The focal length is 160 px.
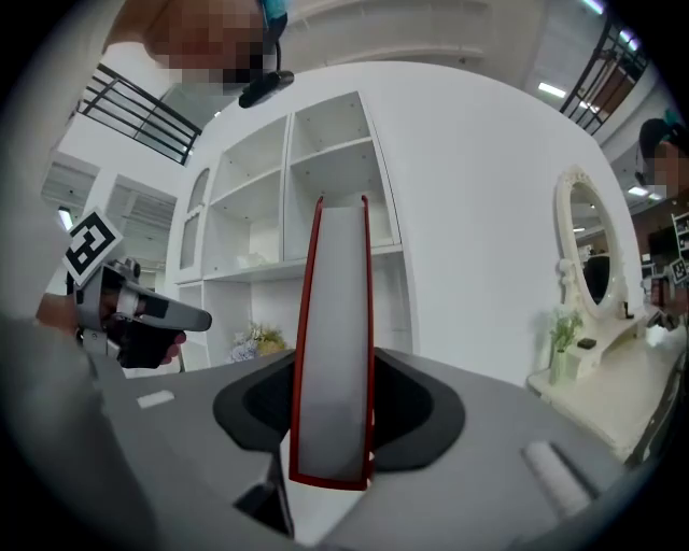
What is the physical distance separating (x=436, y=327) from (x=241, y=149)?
1.120 m

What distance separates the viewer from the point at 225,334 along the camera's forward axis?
1.864 feet

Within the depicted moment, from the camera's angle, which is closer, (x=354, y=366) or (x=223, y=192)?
(x=354, y=366)

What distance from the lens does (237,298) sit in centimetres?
65.8

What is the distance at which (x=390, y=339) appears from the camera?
0.534 metres

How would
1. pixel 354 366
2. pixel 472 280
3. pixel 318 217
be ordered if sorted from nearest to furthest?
1. pixel 354 366
2. pixel 318 217
3. pixel 472 280

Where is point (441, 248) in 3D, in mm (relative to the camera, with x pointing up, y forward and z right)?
(81, 504, 339)

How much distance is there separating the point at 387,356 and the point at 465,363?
1.951 ft

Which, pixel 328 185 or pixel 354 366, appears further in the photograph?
pixel 328 185

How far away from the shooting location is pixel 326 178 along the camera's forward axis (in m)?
0.518

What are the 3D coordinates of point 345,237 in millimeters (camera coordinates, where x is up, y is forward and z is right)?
(23, 108, 1)

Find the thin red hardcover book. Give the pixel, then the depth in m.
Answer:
(336,356), 0.082 m

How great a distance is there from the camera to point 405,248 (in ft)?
1.050

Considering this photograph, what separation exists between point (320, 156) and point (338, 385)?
53.4cm

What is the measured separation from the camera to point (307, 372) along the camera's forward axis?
80mm

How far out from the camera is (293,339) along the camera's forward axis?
644mm

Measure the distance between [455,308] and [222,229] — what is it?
0.972 meters

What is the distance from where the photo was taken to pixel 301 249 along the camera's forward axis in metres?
0.478
